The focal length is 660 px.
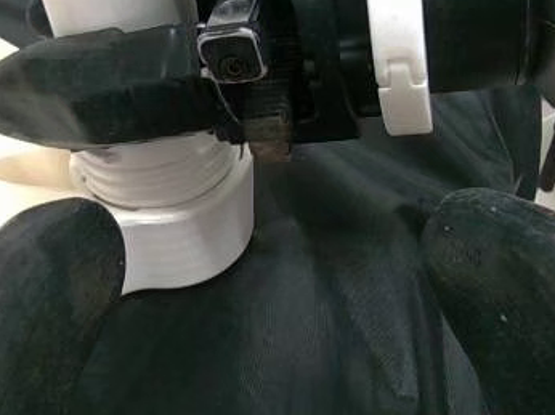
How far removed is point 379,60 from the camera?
0.396ft

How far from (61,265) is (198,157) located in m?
0.10

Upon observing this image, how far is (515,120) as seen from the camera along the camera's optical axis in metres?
0.24

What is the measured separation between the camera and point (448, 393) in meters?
0.19

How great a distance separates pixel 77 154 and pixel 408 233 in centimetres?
11.1

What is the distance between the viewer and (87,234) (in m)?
0.09

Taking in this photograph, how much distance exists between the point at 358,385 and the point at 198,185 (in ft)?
0.24

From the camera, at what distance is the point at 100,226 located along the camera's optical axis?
9.5 centimetres

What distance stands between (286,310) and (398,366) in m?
0.04

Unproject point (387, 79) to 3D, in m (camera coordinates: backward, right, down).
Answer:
(-0.123, 0.020, -0.024)

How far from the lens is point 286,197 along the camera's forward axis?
0.757 ft

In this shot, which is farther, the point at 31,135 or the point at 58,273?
the point at 31,135

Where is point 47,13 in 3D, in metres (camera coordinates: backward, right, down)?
(-0.150, -0.055, -0.046)

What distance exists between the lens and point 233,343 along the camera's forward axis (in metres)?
0.20

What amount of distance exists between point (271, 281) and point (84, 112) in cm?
9.7

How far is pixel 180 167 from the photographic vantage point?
0.17 meters

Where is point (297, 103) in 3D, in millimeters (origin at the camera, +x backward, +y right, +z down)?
(-136, 4, -22)

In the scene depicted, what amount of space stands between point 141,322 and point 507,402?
0.14m

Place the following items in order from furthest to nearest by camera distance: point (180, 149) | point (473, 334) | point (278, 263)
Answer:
point (278, 263), point (180, 149), point (473, 334)

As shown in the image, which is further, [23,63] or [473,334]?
[23,63]

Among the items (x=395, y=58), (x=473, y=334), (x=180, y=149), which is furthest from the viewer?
(x=180, y=149)

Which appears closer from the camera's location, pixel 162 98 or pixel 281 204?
pixel 162 98

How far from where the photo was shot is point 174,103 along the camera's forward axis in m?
0.13
